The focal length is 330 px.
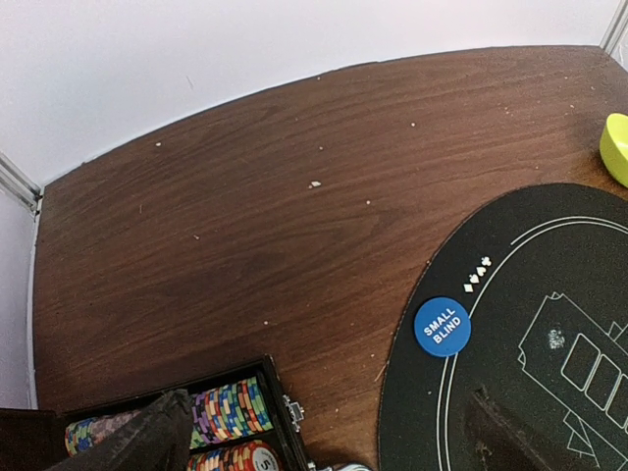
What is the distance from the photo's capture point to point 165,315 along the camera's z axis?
0.887ft

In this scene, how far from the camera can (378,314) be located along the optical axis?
0.261m

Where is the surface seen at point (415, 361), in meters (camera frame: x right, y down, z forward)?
(0.072, 0.091, 0.240)

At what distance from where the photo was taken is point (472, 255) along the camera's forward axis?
27.6 centimetres

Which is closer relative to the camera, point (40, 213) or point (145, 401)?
point (145, 401)

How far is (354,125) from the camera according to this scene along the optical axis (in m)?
0.355

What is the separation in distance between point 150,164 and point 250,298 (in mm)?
219

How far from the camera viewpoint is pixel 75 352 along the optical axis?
0.837ft

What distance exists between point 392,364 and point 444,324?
0.055m

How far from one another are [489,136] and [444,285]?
0.200 metres

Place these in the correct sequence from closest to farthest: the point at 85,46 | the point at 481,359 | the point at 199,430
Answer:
the point at 199,430
the point at 481,359
the point at 85,46

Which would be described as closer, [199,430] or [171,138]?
[199,430]

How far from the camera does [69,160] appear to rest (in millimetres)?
372

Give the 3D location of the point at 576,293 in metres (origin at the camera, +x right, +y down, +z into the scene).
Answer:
(0.243, 0.047, 0.251)

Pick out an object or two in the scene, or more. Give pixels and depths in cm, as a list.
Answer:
- blue SMALL BLIND disc (442, 327): 25.0 cm
- desk (246, 196): 32.0 cm
- open chip case (236, 417): 19.2 cm

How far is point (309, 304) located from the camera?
269mm

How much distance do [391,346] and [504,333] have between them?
3.93 inches

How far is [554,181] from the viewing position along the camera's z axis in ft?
1.016
